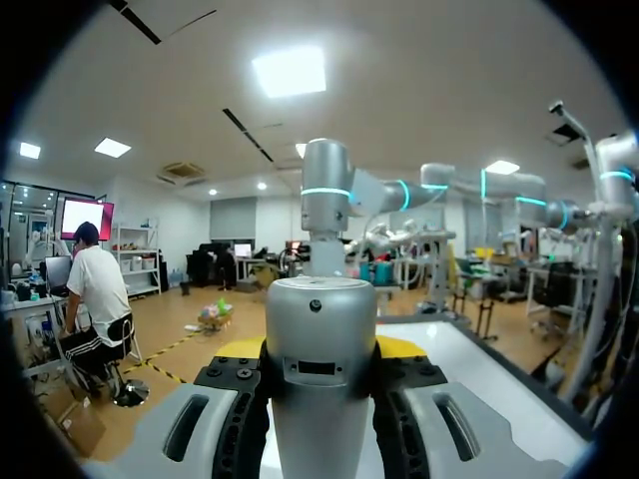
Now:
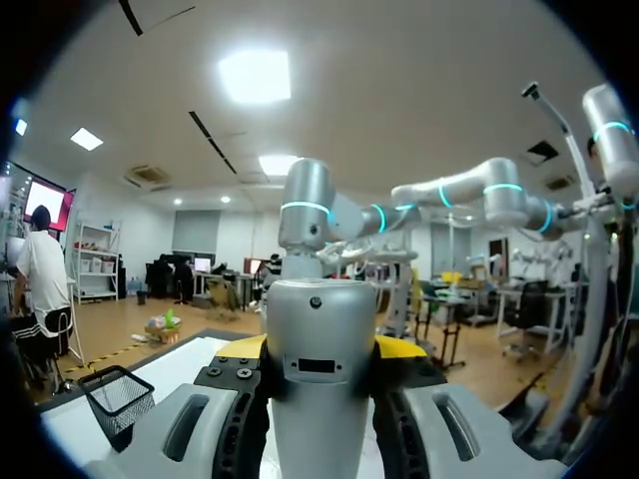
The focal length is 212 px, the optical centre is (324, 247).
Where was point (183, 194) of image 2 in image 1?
[218, 185]
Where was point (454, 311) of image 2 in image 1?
[488, 288]
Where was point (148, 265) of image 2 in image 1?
[188, 256]
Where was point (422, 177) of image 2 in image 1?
[454, 155]
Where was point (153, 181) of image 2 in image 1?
[186, 176]
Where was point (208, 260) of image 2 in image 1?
[248, 245]
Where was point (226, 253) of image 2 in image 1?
[265, 237]
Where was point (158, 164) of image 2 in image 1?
[192, 160]
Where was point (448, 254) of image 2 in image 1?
[482, 230]
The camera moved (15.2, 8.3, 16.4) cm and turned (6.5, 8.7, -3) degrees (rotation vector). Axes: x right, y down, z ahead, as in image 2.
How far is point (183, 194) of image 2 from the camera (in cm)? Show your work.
Same point in image 1: (218, 185)
Lens distortion: too large to triangulate
Estimated depth ≈ 387.0 cm
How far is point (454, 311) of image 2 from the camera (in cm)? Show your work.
Same point in image 1: (488, 288)
Lens distortion: too large to triangulate
Estimated depth ≈ 321.2 cm
